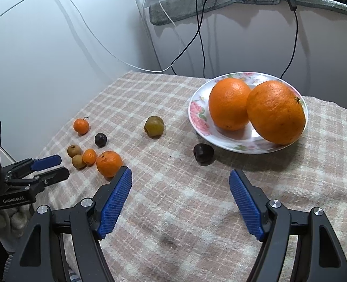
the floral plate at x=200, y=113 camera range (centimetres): 23.4
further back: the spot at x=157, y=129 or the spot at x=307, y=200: spot at x=157, y=129
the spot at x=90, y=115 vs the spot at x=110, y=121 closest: spot at x=110, y=121
